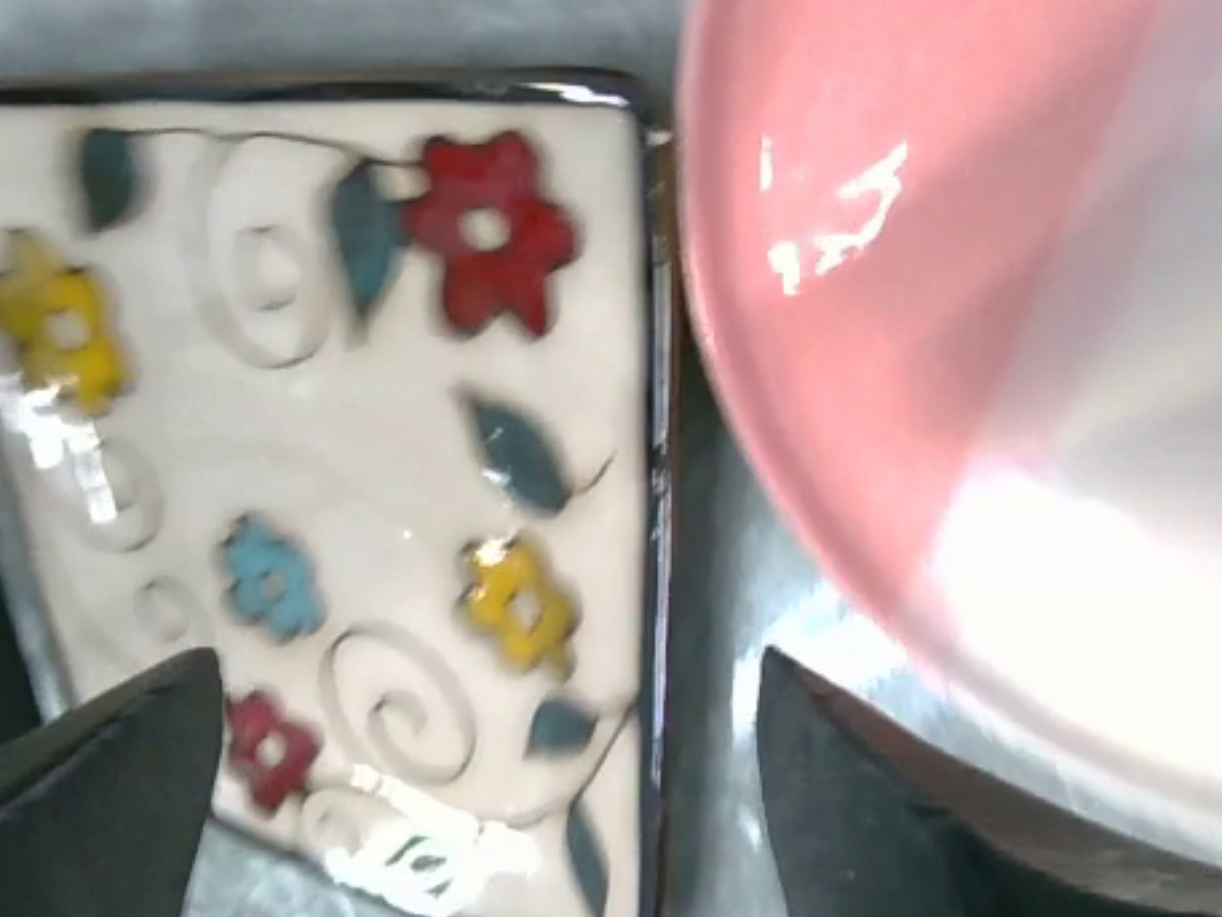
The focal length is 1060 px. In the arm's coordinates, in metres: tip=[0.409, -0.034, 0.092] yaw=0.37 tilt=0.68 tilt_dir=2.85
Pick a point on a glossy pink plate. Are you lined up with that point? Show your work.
Glossy pink plate: at (1020, 164)
Going straight down, the gripper lands at: (707, 488)
Gap right in the image ≈ 0.046 m
Gap up in the image ≈ 0.064 m
Image right, in the arm's axes = (cos(yaw), sin(yaw)) = (cos(0.37), sin(0.37)) = (0.932, 0.362)
Image up, in the arm's axes = (-sin(yaw), cos(yaw)) = (-0.362, 0.932)
Move = gap right * image right + gap up * image up = 0.046 * (0.932, 0.362) + 0.064 * (-0.362, 0.932) = (0.020, 0.076) m
Goal = tip + move = (0.409, -0.034) + (0.020, 0.076) = (0.429, 0.042) m
Length of the move = sqrt(0.020^2 + 0.076^2) = 0.079 m
Lined up (within 0.02 m)? 0.079 >= 0.02, so no
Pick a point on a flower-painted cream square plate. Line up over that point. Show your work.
Flower-painted cream square plate: at (324, 348)
Going straight down, the gripper lands at: (707, 488)
Gap right in the image ≈ -0.087 m
Gap up in the image ≈ 0.017 m
Image right, in the arm's axes = (cos(yaw), sin(yaw)) = (cos(0.37), sin(0.37)) = (0.932, 0.362)
Image up, in the arm's axes = (-sin(yaw), cos(yaw)) = (-0.362, 0.932)
Move = gap right * image right + gap up * image up = -0.087 * (0.932, 0.362) + 0.017 * (-0.362, 0.932) = (-0.087, -0.016) m
Goal = tip + move = (0.409, -0.034) + (-0.087, -0.016) = (0.322, -0.050) m
Length of the move = sqrt((-0.087)^2 + (-0.016)^2) = 0.088 m
Already lined up (within 0.02 m)? 0.088 >= 0.02, so no
